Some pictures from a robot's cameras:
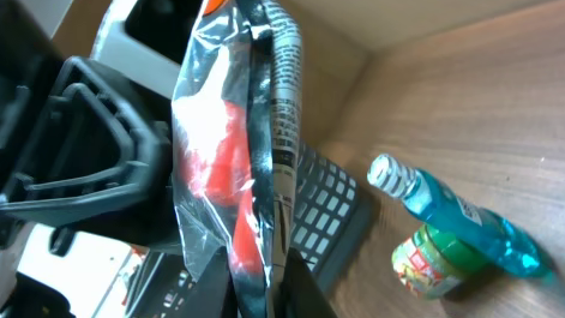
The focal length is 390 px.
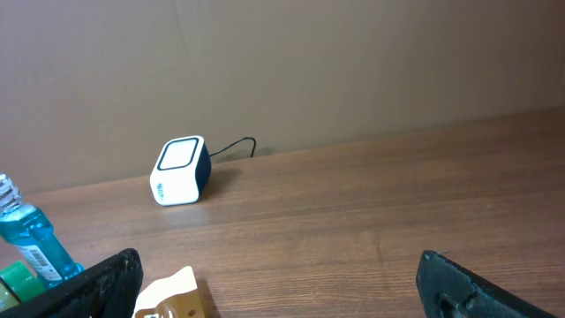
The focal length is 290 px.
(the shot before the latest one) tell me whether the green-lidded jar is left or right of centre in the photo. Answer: right
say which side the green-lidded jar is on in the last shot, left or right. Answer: left
